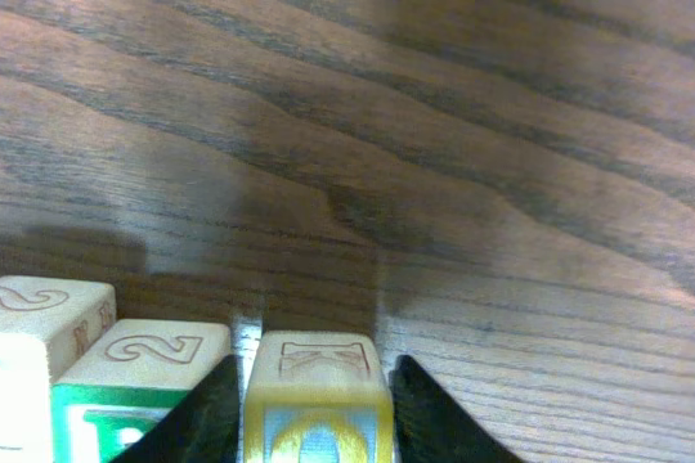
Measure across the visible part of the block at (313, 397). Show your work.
Actual size ≈ 2.7 cm
Endpoints: (246, 397), (390, 397)
Size in pixels = 390 − 246 = 144 px
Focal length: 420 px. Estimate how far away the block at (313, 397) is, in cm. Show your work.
Depth = focal length × actual size ÷ size in pixels = 420 × 2.7 ÷ 144 = 7.9 cm
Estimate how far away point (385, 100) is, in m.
0.098
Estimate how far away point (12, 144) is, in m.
0.099
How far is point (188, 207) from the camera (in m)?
0.103
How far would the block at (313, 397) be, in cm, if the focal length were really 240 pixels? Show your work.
Depth = focal length × actual size ÷ size in pixels = 240 × 2.7 ÷ 144 = 4.5 cm
